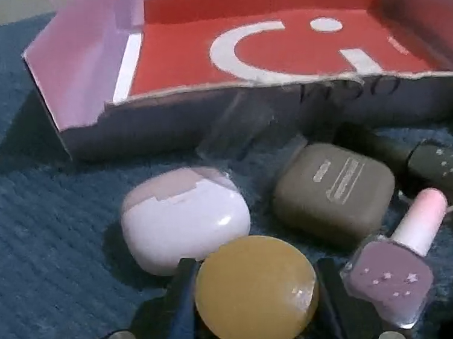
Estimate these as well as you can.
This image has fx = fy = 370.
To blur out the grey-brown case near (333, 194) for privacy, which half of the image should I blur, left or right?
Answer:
right
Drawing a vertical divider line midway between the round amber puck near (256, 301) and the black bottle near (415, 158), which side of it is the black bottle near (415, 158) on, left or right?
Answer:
right
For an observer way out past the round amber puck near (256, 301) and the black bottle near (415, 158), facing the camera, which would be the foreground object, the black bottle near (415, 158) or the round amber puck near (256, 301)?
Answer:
the black bottle
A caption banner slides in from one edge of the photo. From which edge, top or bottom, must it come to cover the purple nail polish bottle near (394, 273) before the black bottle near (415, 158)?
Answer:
bottom
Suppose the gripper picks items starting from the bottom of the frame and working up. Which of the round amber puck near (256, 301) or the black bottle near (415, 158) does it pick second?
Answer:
the black bottle
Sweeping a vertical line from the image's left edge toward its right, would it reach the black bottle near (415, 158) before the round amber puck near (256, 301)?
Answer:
no
